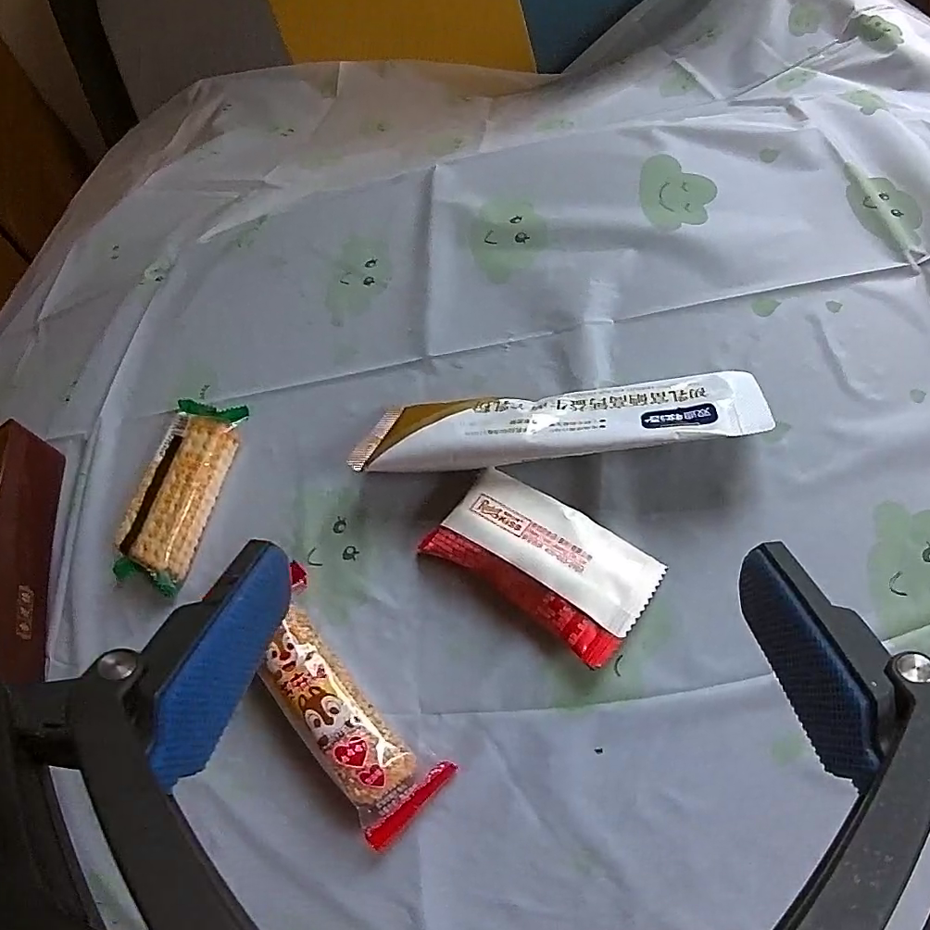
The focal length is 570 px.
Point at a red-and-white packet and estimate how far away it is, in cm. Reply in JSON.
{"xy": [572, 575], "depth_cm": 18.8}
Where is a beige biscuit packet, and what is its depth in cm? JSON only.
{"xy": [156, 542], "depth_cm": 23.5}
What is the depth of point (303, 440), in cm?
27.0
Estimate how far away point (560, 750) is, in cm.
16.5
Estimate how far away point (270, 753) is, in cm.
18.2
